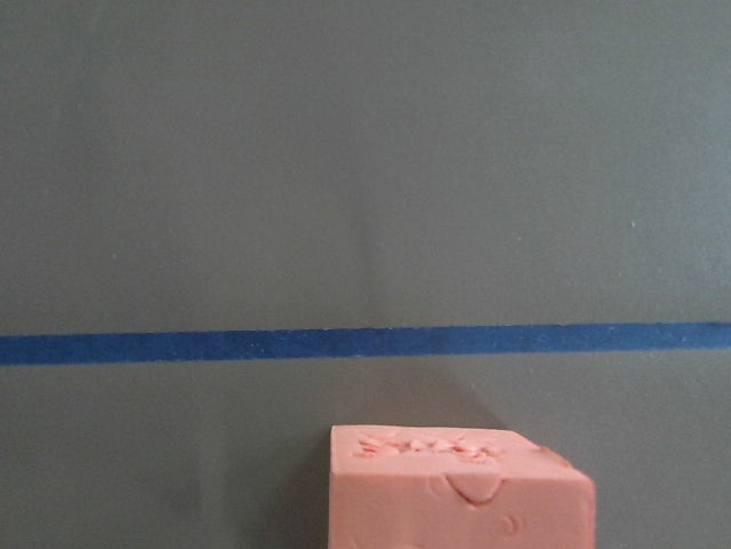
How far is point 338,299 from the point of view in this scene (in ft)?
0.578

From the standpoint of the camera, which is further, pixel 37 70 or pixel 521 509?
pixel 37 70

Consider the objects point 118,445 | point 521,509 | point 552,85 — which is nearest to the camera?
point 521,509

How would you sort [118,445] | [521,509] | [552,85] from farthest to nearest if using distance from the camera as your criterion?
1. [552,85]
2. [118,445]
3. [521,509]

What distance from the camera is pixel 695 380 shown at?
0.182 meters

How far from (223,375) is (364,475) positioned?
7.3 cm

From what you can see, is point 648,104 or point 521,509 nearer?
point 521,509

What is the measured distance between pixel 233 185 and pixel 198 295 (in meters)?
0.038

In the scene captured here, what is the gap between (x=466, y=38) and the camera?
18.7 centimetres

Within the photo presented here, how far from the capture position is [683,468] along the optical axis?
179 mm

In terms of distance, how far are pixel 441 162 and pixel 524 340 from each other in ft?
0.218

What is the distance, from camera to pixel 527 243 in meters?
0.183

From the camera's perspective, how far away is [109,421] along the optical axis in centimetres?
16.6

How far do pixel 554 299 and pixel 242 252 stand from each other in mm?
106

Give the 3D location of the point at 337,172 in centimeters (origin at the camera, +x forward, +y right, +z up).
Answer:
(18.0, -1.0, 3.6)

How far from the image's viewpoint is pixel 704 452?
0.592 ft

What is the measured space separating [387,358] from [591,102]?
116 millimetres

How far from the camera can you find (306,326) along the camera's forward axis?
17.5cm

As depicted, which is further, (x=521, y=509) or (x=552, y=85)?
(x=552, y=85)

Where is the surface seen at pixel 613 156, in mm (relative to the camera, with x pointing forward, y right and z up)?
(187, 87, 43)

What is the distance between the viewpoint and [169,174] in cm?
17.5

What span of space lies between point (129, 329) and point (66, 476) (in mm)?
48

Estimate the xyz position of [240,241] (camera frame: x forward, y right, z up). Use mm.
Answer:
(175, -41, 12)
